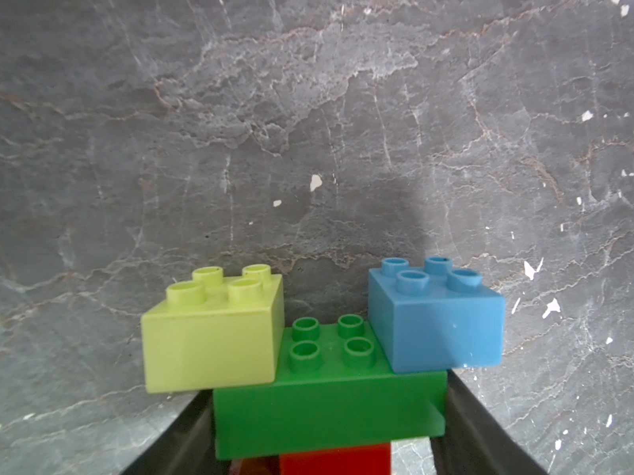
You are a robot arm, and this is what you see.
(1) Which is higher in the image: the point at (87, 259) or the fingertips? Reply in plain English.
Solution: In the image, the point at (87, 259) appears higher than the fingertips.
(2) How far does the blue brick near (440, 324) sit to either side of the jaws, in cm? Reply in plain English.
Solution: 2.9 centimeters right to line up with the blue brick near (440, 324).
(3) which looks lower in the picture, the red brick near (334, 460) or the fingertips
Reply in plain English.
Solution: In the picture, the red brick near (334, 460) appears lower than the fingertips.
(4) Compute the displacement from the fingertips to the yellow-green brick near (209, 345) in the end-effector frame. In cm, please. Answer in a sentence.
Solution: The yellow-green brick near (209, 345) is 3.1 centimeters left, 3.3 centimeters up and 1.5 centimeters back.
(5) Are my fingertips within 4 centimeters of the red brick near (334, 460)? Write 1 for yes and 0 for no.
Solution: 1
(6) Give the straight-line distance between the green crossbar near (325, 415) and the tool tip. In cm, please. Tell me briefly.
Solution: It measures 2.5 centimeters.
